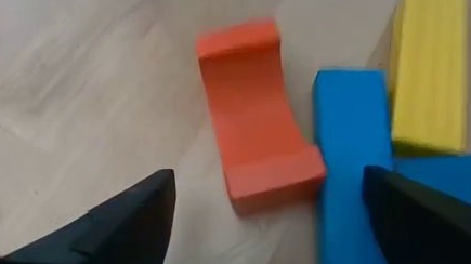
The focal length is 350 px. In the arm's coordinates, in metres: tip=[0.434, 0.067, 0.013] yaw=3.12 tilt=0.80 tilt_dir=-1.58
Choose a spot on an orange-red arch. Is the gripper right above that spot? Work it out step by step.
Orange-red arch: pixel (256, 118)
Spot straight below the gripper: (265, 190)
Gap right in the picture ≈ -0.003 m
Gap up in the picture ≈ 0.027 m
Picture right, in the arm's axes = (cos(yaw), sin(yaw)) = (cos(3.12), sin(3.12)) = (-1.000, 0.022)
Picture up, in the arm's axes = (-sin(yaw), cos(yaw)) = (-0.022, -1.000)
Move = gap right × picture right + gap up × picture up = -0.003 × (-1.000, 0.022) + 0.027 × (-0.022, -1.000) = (0.002, -0.027) m
Target = tip + move = (0.434, 0.067) + (0.002, -0.027) = (0.436, 0.040) m
Distance to move = √(0.002² + (-0.027)²) = 0.027 m
Lined up (within 0.02 m)? 0.027 ≥ 0.02, so no
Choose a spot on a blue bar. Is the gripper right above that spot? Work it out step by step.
Blue bar: pixel (348, 183)
Spot straight below the gripper: (265, 190)
Gap right in the picture ≈ 0.027 m
Gap up in the picture ≈ 0.003 m
Picture right, in the arm's axes = (cos(yaw), sin(yaw)) = (cos(3.12), sin(3.12)) = (-1.000, 0.022)
Picture up, in the arm's axes = (-sin(yaw), cos(yaw)) = (-0.022, -1.000)
Move = gap right × picture right + gap up × picture up = 0.027 × (-1.000, 0.022) + 0.003 × (-0.022, -1.000) = (-0.027, -0.002) m
Target = tip + move = (0.434, 0.067) + (-0.027, -0.002) = (0.407, 0.065) m
Distance to move = √((-0.027)² + (-0.002)²) = 0.027 m
Lined up (within 0.02 m)? 0.027 ≥ 0.02, so no
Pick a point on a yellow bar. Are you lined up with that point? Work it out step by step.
Yellow bar: pixel (430, 65)
Spot straight below the gripper: (265, 190)
Gap right in the picture ≈ 0.064 m
Gap up in the picture ≈ 0.048 m
Picture right, in the arm's axes = (cos(yaw), sin(yaw)) = (cos(3.12), sin(3.12)) = (-1.000, 0.022)
Picture up, in the arm's axes = (-sin(yaw), cos(yaw)) = (-0.022, -1.000)
Move = gap right × picture right + gap up × picture up = 0.064 × (-1.000, 0.022) + 0.048 × (-0.022, -1.000) = (-0.065, -0.047) m
Target = tip + move = (0.434, 0.067) + (-0.065, -0.047) = (0.369, 0.020) m
Distance to move = √((-0.065)² + (-0.047)²) = 0.080 m
Lined up (within 0.02 m)? 0.080 ≥ 0.02, so no
